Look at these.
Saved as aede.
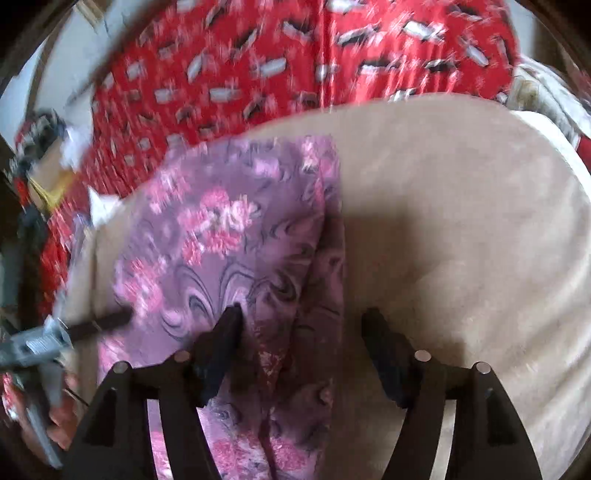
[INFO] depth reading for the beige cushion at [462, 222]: 10.6 centimetres
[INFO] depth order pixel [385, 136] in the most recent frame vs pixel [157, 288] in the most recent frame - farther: Pixel [385, 136] in the most recent frame
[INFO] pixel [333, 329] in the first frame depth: 9.8 centimetres
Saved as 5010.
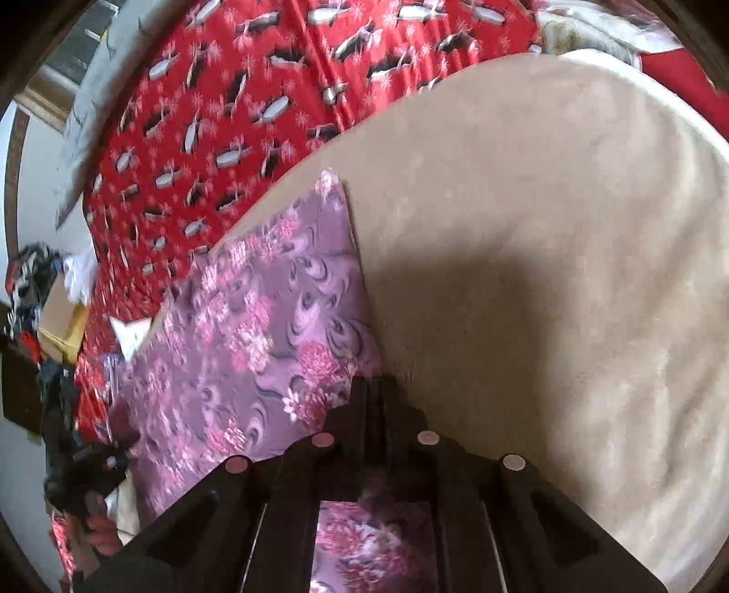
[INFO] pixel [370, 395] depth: 10.6 centimetres
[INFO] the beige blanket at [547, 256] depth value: 9.3 centimetres
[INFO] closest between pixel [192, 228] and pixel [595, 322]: Pixel [595, 322]
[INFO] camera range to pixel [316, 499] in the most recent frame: 5.9 centimetres
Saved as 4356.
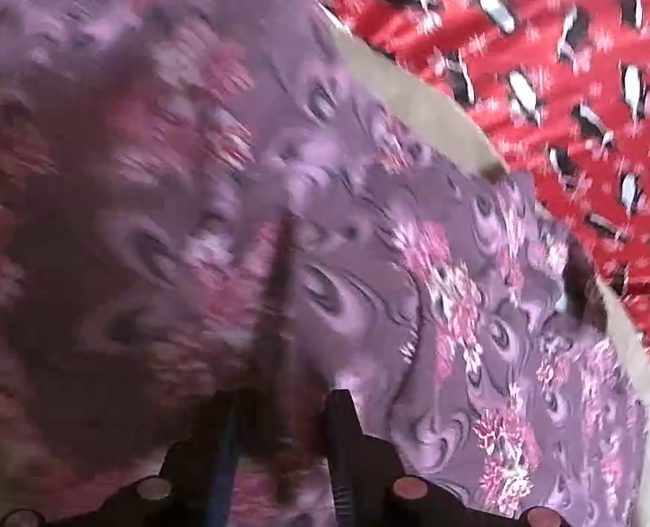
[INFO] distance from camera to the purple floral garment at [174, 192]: 13.2 centimetres
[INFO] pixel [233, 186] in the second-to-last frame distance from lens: 32.4 centimetres
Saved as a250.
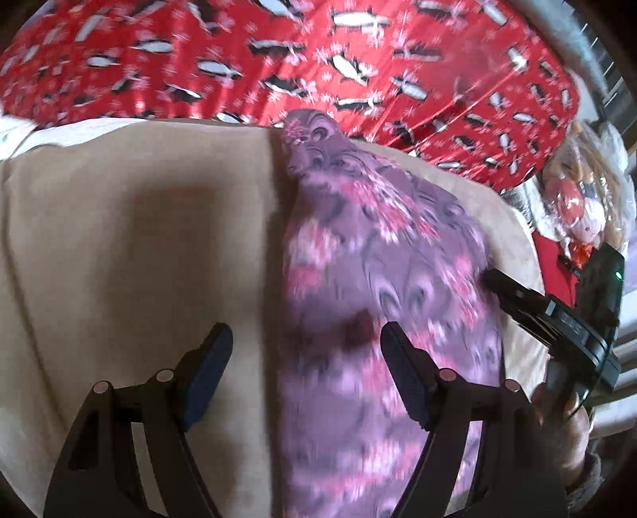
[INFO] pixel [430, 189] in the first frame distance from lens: 12.4 centimetres
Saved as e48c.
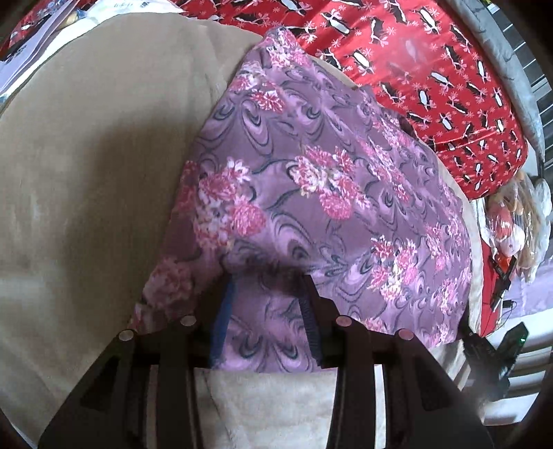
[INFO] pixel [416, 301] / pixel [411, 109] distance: 37.7 centimetres
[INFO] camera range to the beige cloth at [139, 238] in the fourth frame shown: 12.1 centimetres
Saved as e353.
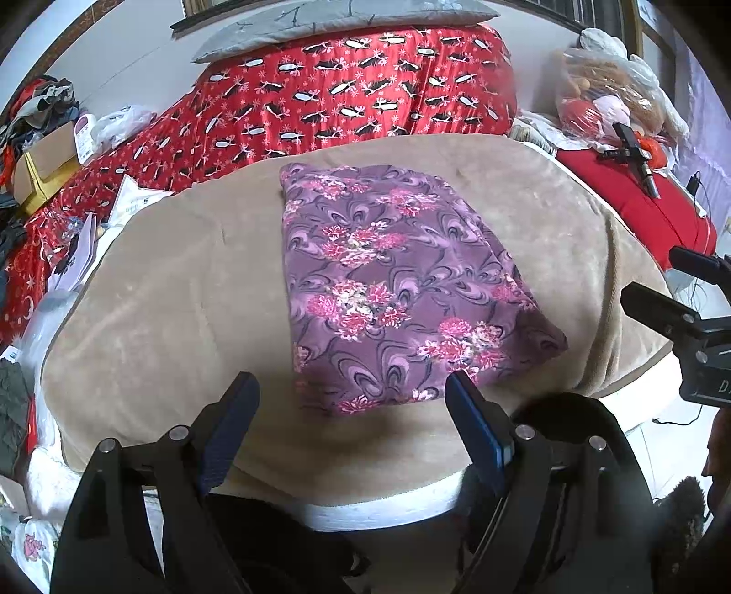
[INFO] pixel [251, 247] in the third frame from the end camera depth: 14.0 centimetres
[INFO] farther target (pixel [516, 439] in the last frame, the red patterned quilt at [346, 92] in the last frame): The red patterned quilt at [346, 92] in the last frame
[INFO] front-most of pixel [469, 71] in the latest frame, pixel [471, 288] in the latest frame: Pixel [471, 288] in the latest frame
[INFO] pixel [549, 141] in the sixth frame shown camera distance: 56.7 centimetres
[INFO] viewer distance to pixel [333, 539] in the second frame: 8.6 centimetres
